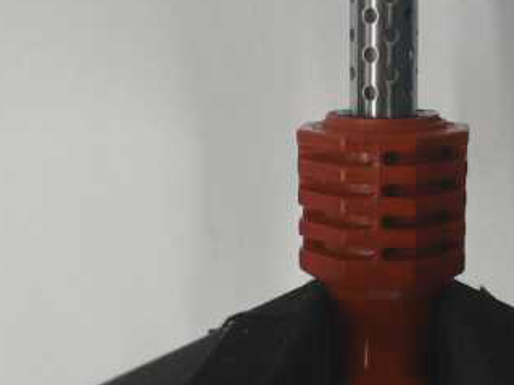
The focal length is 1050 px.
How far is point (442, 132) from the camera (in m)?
0.147
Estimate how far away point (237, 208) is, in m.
0.209
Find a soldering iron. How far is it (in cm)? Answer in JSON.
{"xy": [381, 345], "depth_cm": 14.9}
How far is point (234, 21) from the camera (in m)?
0.192
